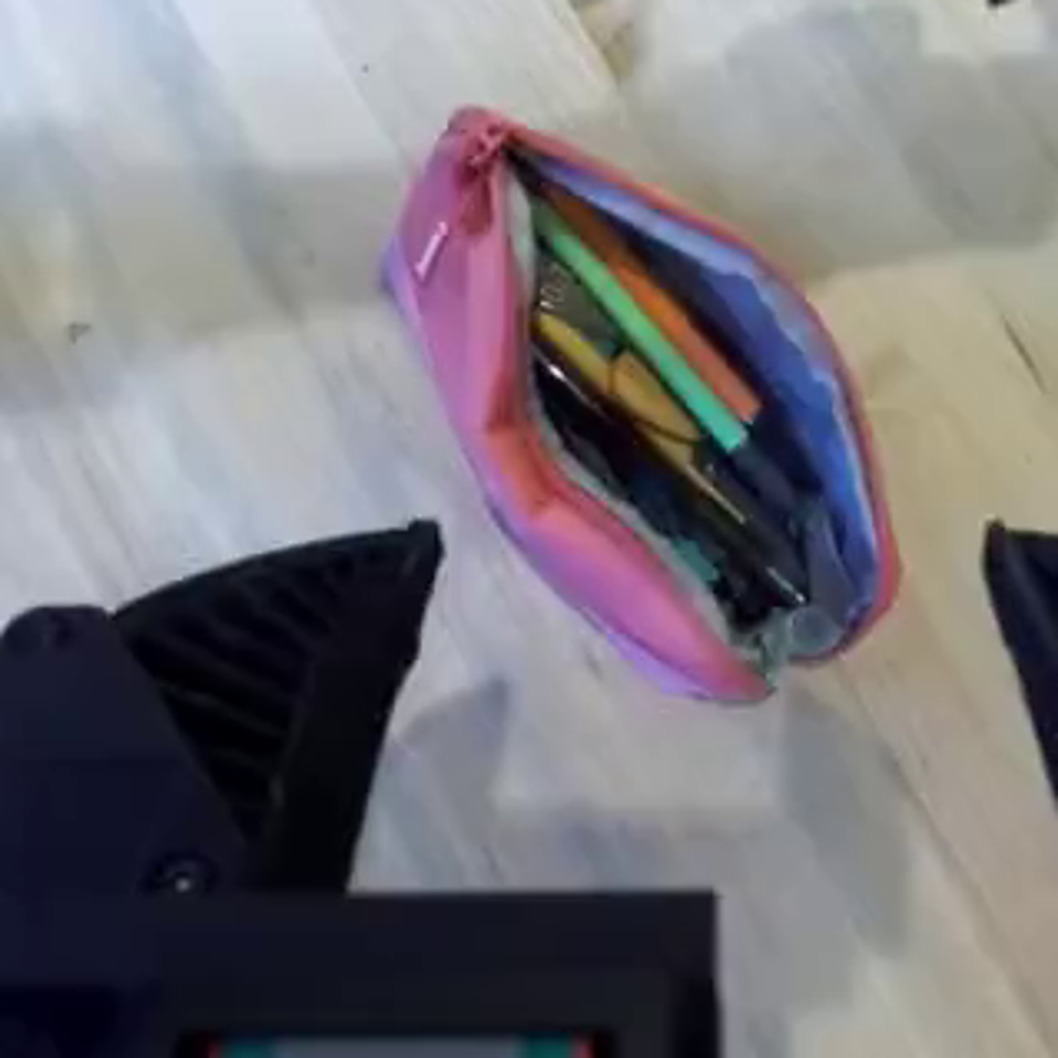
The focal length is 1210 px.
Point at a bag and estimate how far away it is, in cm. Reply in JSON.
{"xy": [658, 432], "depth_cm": 42.2}
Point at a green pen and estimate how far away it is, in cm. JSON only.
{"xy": [635, 330], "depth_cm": 41.5}
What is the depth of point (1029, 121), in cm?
51.4
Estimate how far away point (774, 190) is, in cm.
48.8
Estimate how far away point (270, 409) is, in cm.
43.7
